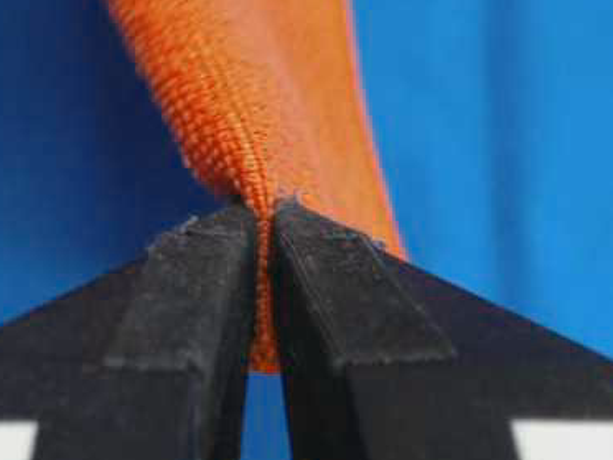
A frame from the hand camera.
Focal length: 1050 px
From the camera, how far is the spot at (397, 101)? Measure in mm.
~305 mm

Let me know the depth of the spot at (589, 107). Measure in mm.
~313 mm

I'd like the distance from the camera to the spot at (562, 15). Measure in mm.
~314 mm

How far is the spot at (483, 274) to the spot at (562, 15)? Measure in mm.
~81 mm

